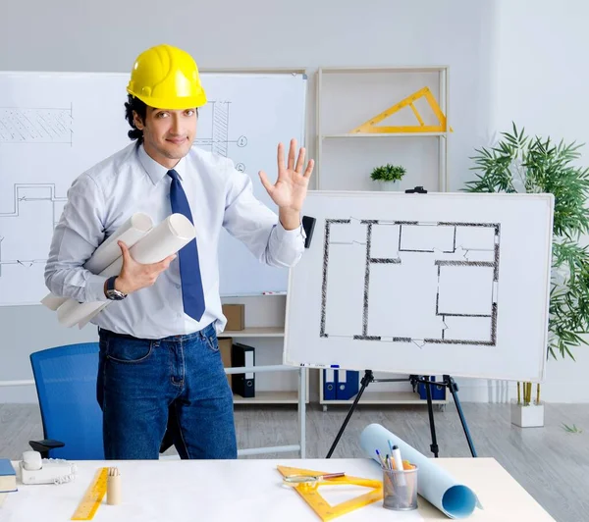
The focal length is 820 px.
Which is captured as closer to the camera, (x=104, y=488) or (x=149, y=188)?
(x=104, y=488)

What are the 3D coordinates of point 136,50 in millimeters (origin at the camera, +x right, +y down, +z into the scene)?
(-1067, -1426, 5547)

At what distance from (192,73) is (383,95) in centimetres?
354

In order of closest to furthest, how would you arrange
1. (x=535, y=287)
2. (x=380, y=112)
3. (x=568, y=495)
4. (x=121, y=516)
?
(x=121, y=516) < (x=535, y=287) < (x=568, y=495) < (x=380, y=112)

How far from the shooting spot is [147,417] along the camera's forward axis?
86.0 inches

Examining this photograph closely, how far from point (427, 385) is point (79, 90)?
1964 millimetres

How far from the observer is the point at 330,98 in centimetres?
560

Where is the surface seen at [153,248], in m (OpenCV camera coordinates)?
(-0.33, -0.03, 1.89)

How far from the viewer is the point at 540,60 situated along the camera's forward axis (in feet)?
18.2

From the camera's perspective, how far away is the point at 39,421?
17.1 feet

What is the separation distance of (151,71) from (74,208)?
0.42 m

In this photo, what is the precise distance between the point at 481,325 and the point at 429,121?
110 inches

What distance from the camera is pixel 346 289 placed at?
3170 mm

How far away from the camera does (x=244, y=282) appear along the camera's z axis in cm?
382

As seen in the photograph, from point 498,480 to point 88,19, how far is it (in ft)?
15.2

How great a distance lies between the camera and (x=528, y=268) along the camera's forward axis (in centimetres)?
308

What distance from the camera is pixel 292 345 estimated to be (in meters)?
3.18

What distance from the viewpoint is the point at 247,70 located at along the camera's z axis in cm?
545

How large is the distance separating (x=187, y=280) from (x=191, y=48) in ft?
12.1

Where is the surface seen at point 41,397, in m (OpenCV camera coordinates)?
(-0.78, 0.42, 2.52)

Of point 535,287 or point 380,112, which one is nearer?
point 535,287

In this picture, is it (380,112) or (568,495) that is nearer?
(568,495)

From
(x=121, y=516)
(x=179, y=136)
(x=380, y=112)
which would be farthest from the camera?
(x=380, y=112)
